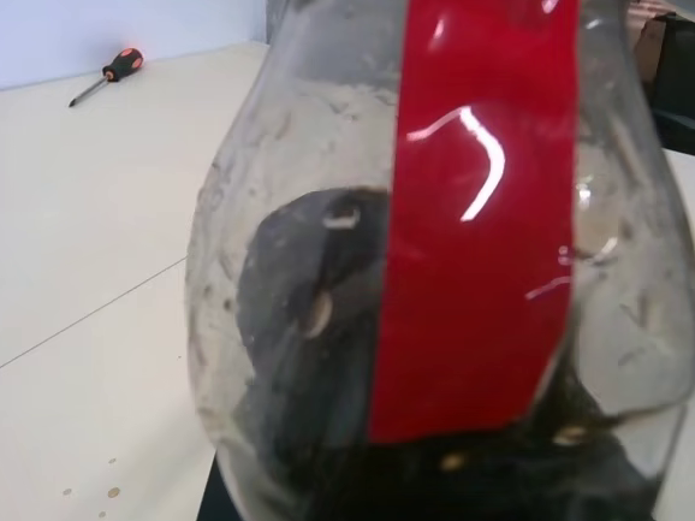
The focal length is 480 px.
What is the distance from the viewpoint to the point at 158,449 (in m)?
0.21

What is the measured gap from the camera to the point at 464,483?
6.8cm

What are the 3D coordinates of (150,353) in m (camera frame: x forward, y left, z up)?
(0.251, 0.105, -0.049)

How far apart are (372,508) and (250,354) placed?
0.04m

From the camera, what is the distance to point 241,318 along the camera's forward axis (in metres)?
0.10

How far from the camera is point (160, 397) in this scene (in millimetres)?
228

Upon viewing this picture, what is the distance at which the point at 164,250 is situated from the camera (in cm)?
32.2

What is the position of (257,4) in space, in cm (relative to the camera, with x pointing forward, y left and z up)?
(90.6, 17.0, 48.9)

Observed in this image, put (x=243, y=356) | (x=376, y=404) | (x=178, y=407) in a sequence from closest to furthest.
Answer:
(x=376, y=404) → (x=243, y=356) → (x=178, y=407)

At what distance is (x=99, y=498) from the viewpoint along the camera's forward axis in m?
0.19

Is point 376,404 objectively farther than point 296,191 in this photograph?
No

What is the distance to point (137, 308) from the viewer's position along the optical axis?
27.6cm

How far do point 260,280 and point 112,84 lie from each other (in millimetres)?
604

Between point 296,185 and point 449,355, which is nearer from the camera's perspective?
point 449,355

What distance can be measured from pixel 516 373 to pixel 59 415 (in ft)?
0.73

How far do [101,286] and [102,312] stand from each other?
2.4cm

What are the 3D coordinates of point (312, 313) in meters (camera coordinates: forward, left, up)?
(0.081, 0.006, -0.009)

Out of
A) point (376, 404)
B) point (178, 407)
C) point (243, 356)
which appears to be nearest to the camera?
point (376, 404)

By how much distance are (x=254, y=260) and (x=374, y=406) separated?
50mm

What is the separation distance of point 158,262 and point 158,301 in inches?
1.52

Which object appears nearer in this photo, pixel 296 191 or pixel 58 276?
pixel 296 191

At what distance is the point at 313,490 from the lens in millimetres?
70

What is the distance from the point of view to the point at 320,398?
0.244ft
